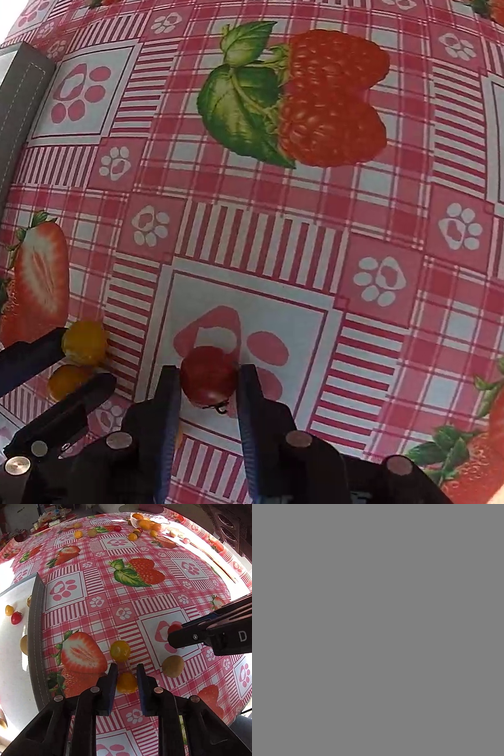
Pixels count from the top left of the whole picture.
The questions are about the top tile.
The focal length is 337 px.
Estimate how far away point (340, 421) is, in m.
0.113
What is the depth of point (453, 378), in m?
0.097
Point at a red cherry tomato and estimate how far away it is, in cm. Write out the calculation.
Location: (207, 374)
Edges: (199, 407), (216, 346)
Size in pixels = √((216 − 199)² + (407 − 346)²) = 63 px
Real size ≈ 2.3 cm
Depth = focal length × real size / size in pixels = 337 × 2.3 / 63 = 12.3 cm
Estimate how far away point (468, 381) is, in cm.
9.5
